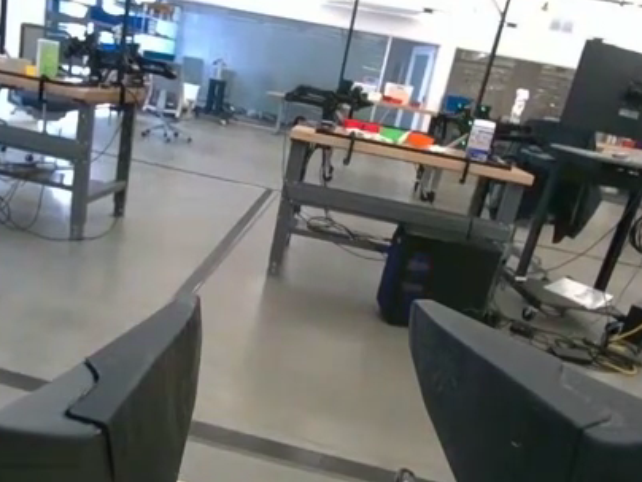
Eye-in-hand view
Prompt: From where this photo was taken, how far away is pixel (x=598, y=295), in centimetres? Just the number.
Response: 320.5

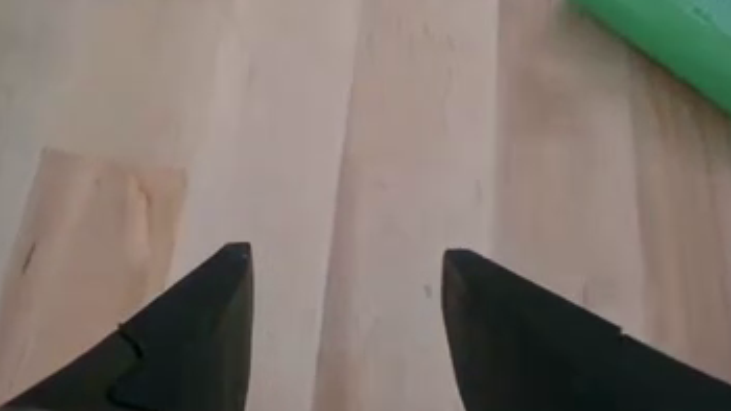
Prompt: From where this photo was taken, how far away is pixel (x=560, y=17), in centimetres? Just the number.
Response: 23.6

